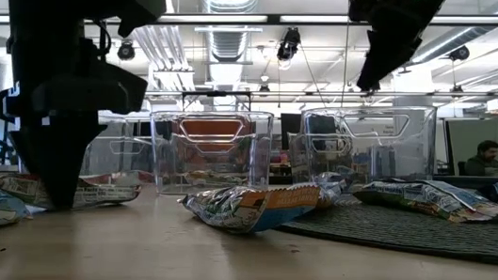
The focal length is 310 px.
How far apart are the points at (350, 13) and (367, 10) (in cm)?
2.3
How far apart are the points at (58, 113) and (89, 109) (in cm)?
4.4
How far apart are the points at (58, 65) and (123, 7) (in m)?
0.070
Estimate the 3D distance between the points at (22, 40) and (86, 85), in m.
0.090
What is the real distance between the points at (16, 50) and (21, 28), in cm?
1.9
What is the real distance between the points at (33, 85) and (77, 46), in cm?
8.9
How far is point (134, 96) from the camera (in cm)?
29.4
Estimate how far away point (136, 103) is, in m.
0.294
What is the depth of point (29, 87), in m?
0.193
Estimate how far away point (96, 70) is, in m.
0.266
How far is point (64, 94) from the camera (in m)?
0.187
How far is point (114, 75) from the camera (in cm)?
21.3
